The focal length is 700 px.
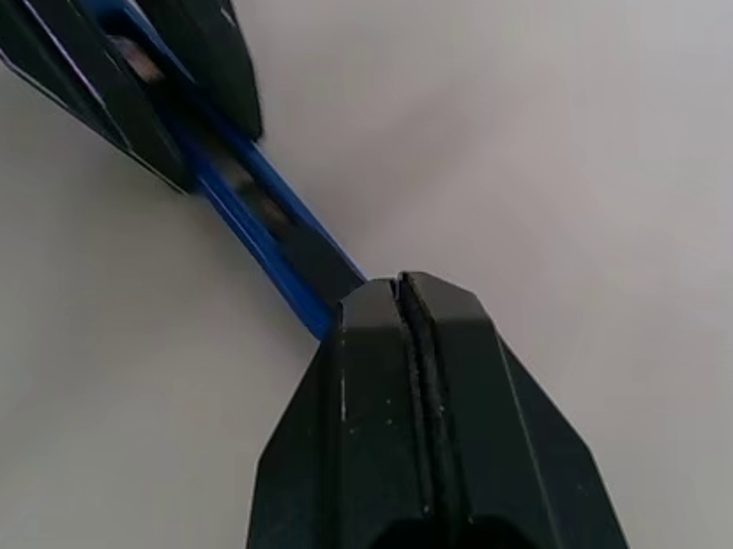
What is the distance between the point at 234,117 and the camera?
14.8cm

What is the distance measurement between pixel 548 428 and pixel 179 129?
4.33 inches

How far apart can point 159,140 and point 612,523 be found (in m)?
0.110

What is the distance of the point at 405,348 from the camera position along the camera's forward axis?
2.86 inches

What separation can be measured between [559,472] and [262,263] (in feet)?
0.275

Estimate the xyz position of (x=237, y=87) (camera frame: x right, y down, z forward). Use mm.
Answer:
(-27, -40, 145)

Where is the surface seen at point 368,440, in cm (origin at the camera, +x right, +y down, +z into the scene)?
(0.0, 1.4, 6.1)

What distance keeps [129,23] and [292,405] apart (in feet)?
0.400

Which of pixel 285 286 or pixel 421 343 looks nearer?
pixel 421 343

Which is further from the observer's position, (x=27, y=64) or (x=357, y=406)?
(x=27, y=64)

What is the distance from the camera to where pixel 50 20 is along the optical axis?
4.86 inches

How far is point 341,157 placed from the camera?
15.3 centimetres

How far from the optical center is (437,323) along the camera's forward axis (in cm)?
7.3

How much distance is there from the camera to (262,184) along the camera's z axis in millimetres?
144

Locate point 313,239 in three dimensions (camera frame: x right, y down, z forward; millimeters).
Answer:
(-10, -7, 136)

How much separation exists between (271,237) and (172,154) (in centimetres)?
2.7

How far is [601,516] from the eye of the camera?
0.060 meters

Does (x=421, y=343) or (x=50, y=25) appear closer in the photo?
(x=421, y=343)

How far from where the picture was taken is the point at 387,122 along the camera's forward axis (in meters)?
0.158

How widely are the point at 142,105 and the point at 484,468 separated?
104mm

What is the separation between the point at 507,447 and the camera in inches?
2.43
